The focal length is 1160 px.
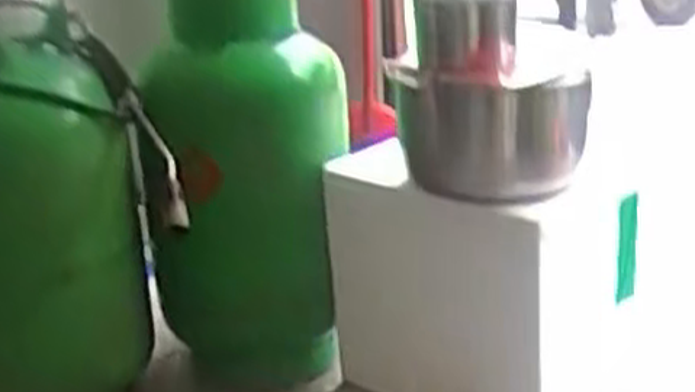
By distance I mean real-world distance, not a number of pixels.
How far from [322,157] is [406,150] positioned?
0.525 feet

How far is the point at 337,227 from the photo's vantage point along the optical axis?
181.0 centimetres

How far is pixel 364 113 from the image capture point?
271.5 cm

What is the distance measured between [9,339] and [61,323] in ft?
0.248

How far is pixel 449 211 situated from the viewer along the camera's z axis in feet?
5.177

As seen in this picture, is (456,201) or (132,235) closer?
(456,201)

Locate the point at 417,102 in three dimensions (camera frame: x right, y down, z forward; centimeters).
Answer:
(9.9, -13.3, 164.7)

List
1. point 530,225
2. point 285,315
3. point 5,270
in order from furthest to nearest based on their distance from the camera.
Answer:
point 285,315 > point 5,270 > point 530,225

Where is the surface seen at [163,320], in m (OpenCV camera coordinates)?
(-0.310, 0.209, 1.982)

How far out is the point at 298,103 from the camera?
1843 millimetres

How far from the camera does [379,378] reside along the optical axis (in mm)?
1953

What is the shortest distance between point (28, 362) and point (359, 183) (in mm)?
529

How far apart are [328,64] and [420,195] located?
37.6 cm

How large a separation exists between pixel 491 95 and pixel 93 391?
71.1 cm

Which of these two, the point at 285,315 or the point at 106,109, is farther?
the point at 285,315

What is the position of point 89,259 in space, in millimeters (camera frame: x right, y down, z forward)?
(-368, 91, 1691)

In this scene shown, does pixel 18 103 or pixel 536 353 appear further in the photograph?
pixel 536 353

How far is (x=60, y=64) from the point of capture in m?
1.670

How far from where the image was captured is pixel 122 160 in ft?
5.652

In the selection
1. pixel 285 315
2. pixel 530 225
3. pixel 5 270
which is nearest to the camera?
pixel 530 225

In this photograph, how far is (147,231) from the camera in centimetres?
187.6

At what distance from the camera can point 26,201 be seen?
1.589 m

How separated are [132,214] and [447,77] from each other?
1.822 feet
